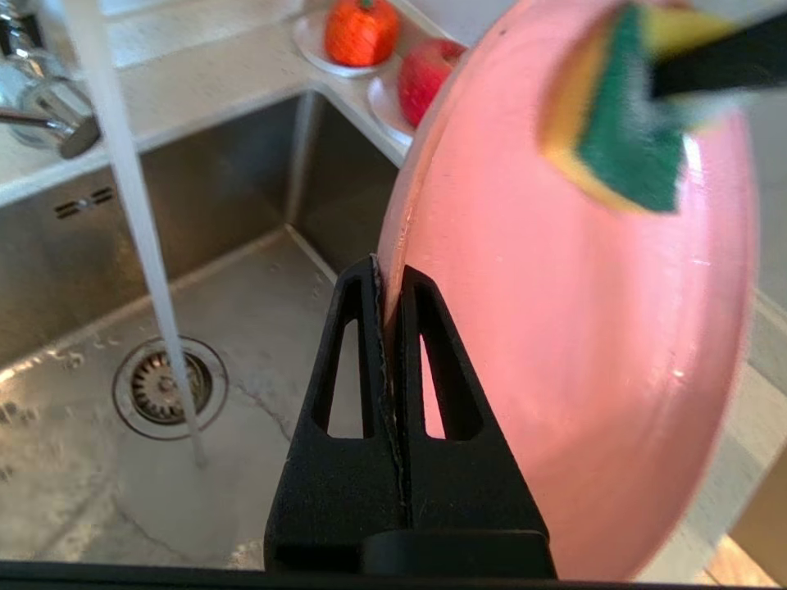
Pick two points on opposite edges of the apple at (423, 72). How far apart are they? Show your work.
Actual size ≈ 7.9 cm
Endpoints: (400, 109), (444, 39)
Size in the image = √((444 − 400)² + (109 − 39)²) = 83 px
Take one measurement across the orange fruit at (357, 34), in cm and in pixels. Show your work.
Actual size ≈ 7.7 cm
Endpoints: (323, 34), (398, 34)
Size in the image = 398 − 323 = 75 px
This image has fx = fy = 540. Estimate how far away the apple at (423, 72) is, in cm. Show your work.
Distance from the camera = focal length × actual size / size in the image = 540 × 7.9 / 83 = 51.4 cm
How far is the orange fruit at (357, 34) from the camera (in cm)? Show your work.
Distance from the camera = focal length × actual size / size in the image = 540 × 7.7 / 75 = 55.4 cm
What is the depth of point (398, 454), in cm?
8.7
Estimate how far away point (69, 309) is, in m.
0.531
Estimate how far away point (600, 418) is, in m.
0.209
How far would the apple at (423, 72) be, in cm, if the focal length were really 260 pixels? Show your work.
Distance from the camera = focal length × actual size / size in the image = 260 × 7.9 / 83 = 24.7 cm
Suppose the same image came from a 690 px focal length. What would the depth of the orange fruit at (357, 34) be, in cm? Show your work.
Distance from the camera = focal length × actual size / size in the image = 690 × 7.7 / 75 = 70.8 cm
